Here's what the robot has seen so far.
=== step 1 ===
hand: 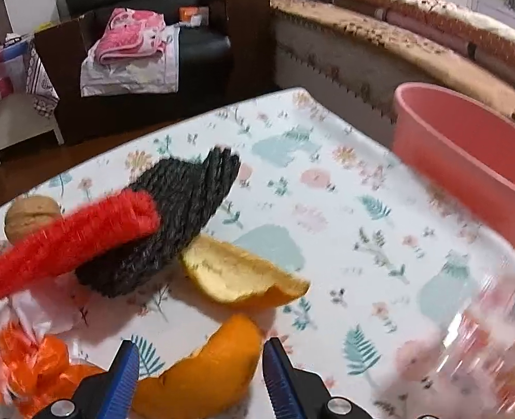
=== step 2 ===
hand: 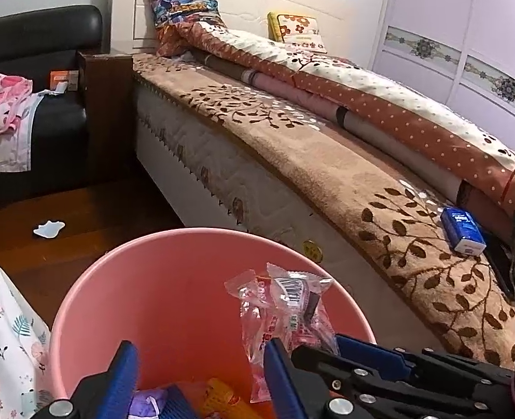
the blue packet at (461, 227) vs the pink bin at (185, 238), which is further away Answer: blue packet
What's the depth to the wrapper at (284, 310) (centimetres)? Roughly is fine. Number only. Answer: 18
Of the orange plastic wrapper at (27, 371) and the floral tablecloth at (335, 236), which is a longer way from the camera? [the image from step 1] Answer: floral tablecloth
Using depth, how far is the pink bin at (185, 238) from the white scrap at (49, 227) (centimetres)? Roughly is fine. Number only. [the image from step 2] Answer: 94
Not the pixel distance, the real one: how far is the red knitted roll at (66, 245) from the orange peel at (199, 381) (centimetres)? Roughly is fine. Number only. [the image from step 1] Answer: 7
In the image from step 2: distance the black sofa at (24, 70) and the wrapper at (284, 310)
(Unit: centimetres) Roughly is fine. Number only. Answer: 156
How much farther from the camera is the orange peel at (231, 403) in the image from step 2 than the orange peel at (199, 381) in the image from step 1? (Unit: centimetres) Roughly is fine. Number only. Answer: 22
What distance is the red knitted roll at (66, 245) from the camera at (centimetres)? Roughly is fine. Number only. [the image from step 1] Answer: 10
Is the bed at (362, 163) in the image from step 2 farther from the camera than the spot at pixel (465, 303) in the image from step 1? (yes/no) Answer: yes
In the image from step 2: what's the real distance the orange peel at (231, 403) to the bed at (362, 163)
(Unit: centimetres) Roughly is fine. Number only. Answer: 45
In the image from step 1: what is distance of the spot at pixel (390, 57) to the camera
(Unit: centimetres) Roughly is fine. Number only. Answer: 69
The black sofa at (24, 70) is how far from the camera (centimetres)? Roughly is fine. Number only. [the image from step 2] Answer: 108
